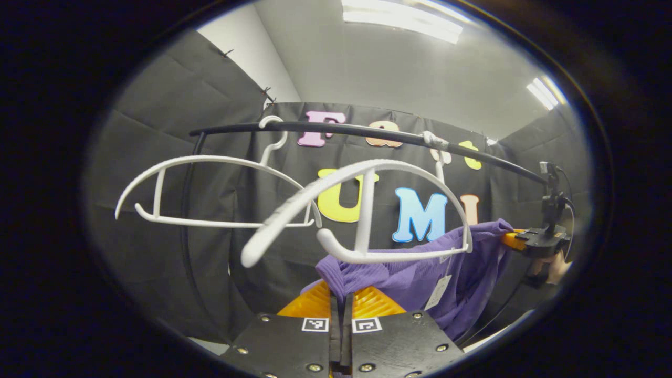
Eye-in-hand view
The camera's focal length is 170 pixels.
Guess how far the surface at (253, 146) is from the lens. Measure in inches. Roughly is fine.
about 39 inches
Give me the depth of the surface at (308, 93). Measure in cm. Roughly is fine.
about 215 centimeters
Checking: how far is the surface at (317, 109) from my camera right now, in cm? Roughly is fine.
about 112 centimeters
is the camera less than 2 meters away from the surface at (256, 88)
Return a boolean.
true
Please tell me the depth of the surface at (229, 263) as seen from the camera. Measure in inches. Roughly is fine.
about 31 inches
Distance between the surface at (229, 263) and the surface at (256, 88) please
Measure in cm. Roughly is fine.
about 147 centimeters
